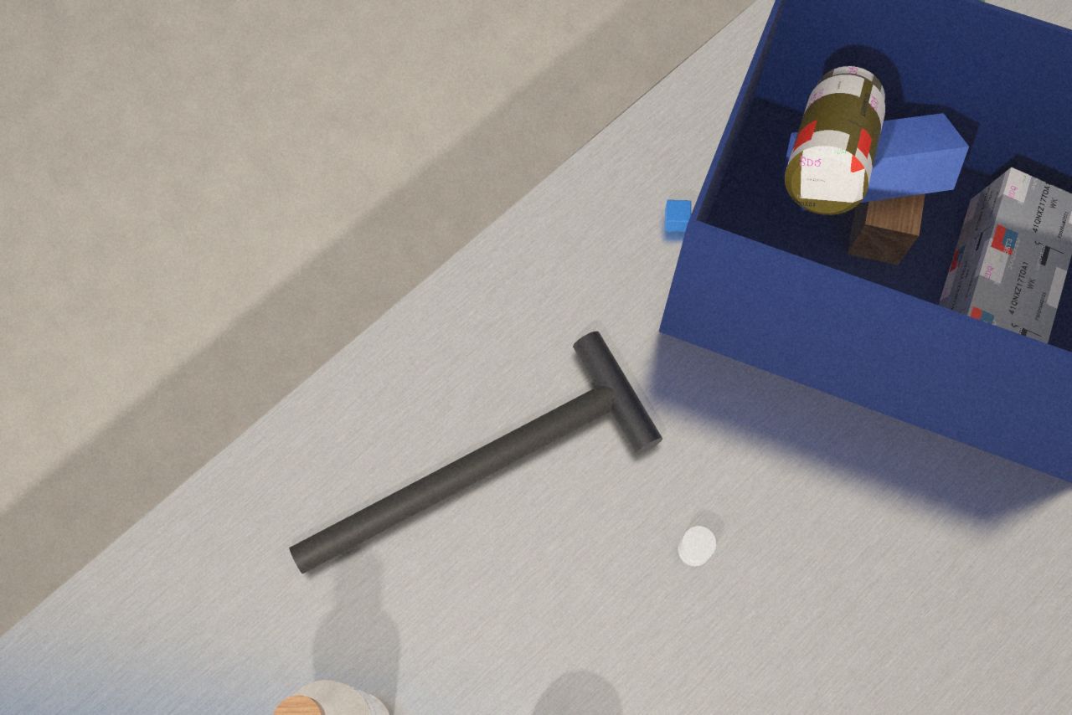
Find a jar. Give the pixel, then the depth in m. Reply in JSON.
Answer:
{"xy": [837, 141], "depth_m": 0.852}

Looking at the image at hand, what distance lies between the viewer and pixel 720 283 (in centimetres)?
89.5

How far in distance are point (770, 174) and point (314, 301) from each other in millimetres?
892

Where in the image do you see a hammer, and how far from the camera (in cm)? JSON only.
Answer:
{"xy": [496, 455], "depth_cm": 97.1}

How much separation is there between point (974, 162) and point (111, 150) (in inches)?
53.30

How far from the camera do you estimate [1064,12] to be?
1.143m

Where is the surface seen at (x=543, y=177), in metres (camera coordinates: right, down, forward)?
(0.011, -0.287, 1.842)

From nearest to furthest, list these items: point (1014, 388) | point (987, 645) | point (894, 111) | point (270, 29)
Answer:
point (1014, 388)
point (987, 645)
point (894, 111)
point (270, 29)

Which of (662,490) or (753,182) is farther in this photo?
(753,182)

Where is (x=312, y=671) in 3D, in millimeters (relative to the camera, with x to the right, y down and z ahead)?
(-181, 255, 939)

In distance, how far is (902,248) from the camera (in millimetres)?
1020

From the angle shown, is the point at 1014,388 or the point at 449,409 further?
the point at 449,409

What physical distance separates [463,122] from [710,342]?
977mm

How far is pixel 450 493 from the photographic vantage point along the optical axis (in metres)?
0.968

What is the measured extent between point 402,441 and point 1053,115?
613 mm

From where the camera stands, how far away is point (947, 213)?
1.068 m

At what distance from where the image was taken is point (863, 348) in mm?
903

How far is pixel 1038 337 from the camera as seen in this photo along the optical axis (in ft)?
3.126

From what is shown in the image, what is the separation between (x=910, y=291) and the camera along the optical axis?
41.03 inches
